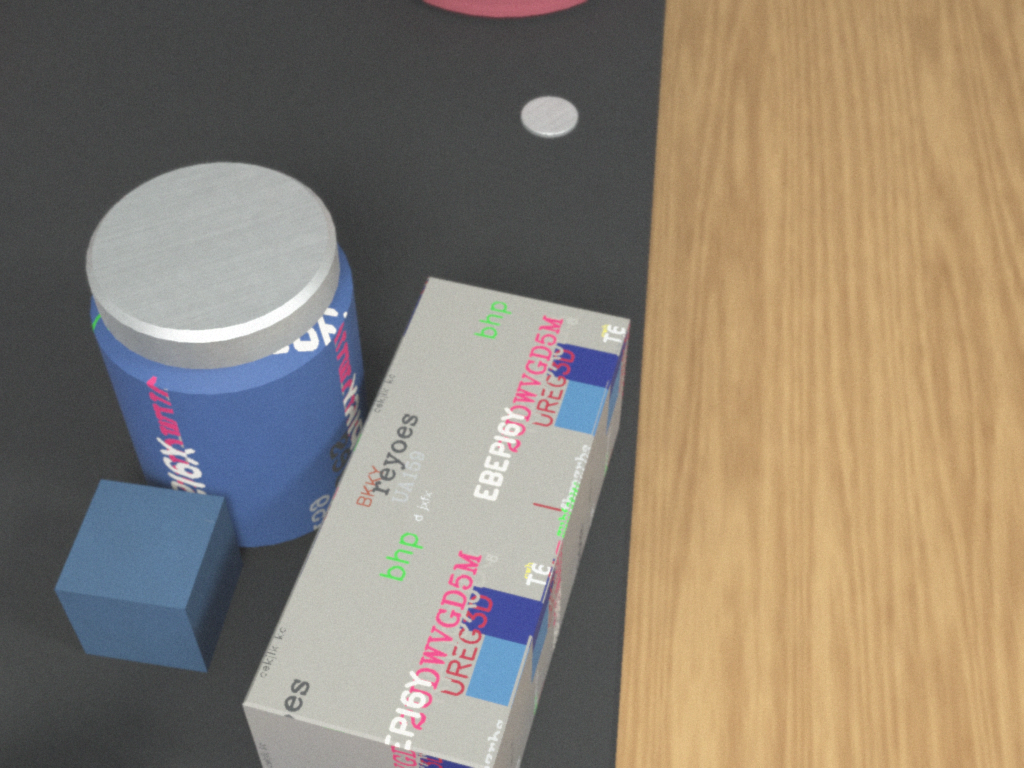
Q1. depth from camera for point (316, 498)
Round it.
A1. Looks like 43 centimeters.

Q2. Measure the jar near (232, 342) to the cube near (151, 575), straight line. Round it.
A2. Just about 7 centimeters.

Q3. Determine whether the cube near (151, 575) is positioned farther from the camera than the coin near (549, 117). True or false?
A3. False

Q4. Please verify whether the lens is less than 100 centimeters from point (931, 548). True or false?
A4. False

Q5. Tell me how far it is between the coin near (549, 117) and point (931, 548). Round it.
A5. approx 84 centimeters

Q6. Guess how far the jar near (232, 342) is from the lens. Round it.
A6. Estimated at 36 centimeters.

